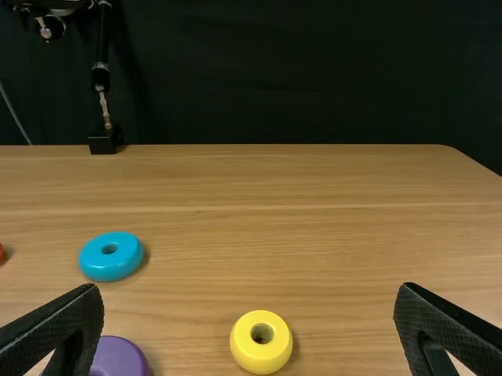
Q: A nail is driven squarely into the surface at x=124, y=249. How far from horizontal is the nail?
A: 89°
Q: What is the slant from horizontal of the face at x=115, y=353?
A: 2°
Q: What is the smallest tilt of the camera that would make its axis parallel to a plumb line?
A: 60°
